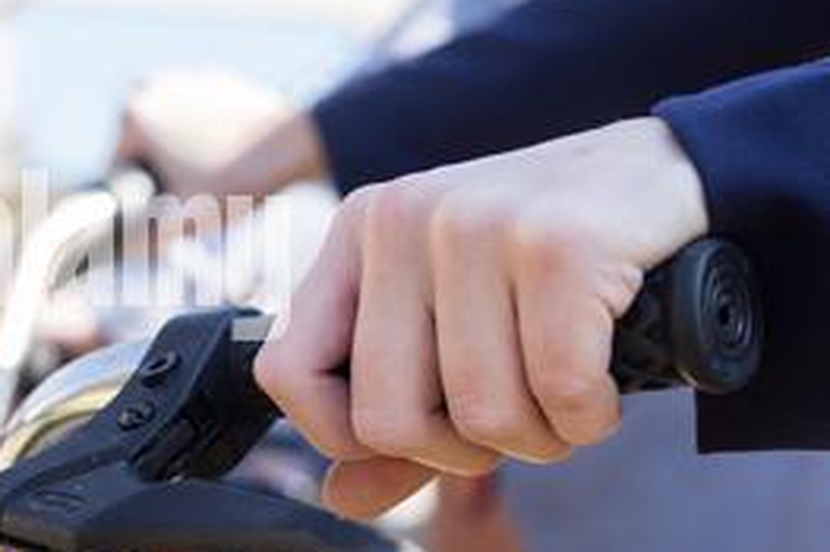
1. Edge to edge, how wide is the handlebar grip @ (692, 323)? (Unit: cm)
3.1 centimeters
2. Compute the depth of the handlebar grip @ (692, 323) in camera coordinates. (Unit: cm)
56.0 centimeters
